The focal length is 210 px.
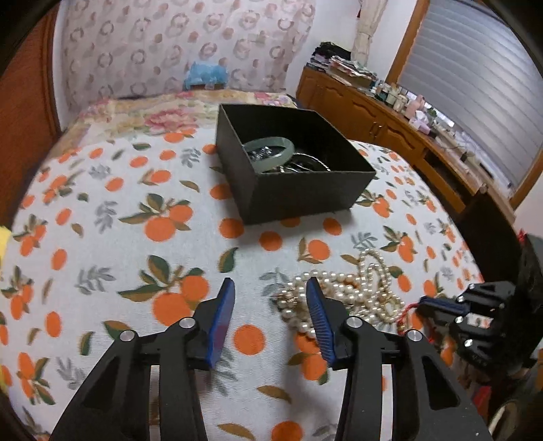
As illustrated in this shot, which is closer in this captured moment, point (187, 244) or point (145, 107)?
point (187, 244)

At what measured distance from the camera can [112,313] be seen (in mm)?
105

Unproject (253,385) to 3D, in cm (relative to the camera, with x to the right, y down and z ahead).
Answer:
(-1.1, 9.8, 10.5)

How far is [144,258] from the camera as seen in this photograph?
136mm

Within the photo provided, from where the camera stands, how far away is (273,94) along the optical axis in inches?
48.38

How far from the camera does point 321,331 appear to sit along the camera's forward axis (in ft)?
0.273

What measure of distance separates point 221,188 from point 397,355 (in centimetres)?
19.0

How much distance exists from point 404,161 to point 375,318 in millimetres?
394

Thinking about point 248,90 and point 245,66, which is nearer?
point 245,66

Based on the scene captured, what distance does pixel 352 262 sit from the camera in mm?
182

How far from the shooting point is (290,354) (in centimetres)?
12.3

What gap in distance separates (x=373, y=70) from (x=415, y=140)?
1.060m

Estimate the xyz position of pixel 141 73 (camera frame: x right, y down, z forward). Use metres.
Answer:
(-1.132, -1.373, 1.152)

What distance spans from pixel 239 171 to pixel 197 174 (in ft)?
0.210

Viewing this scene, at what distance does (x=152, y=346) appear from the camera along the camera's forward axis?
2.64 inches

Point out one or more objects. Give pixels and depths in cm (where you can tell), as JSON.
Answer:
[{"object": "red cord bracelet", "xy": [404, 314]}, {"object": "green bangle", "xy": [267, 149]}, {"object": "black open box", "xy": [299, 193], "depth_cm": 16.4}, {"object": "wooden sideboard", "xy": [390, 129], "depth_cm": 113.7}]

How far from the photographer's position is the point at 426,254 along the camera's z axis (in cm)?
22.0

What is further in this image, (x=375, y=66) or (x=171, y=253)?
(x=375, y=66)
